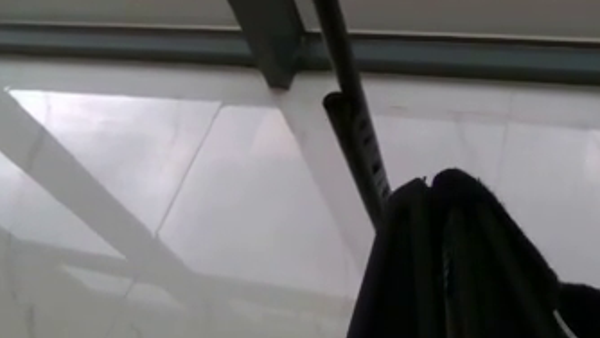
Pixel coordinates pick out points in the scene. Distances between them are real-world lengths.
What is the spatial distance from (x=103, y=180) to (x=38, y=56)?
0.630m

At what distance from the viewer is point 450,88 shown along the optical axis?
60.34 inches

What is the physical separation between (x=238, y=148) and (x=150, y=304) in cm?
46.3

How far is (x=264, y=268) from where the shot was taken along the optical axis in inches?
54.76

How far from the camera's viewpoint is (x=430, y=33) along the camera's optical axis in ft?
5.123

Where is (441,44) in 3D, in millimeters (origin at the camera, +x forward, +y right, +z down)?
(1547, 370, -327)

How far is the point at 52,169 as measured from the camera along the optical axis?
1772 millimetres

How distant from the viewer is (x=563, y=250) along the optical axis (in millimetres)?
1202

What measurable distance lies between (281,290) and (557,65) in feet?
2.835

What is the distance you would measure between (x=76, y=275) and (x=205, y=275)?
35.1cm

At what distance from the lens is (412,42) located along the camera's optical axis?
5.181 ft

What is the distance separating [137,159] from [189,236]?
1.057 feet

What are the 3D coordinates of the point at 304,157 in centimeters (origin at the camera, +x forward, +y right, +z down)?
(154.2, 1.3, -2.7)

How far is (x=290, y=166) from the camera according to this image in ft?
5.051

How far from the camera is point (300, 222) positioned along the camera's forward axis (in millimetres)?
1434

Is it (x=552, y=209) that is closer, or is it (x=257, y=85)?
(x=552, y=209)

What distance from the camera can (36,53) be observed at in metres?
2.074

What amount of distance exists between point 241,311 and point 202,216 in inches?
11.58

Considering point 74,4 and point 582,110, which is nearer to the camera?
point 582,110

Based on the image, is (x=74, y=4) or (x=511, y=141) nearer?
(x=511, y=141)

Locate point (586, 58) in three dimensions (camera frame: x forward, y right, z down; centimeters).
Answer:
(139.5, 70.1, -27.3)
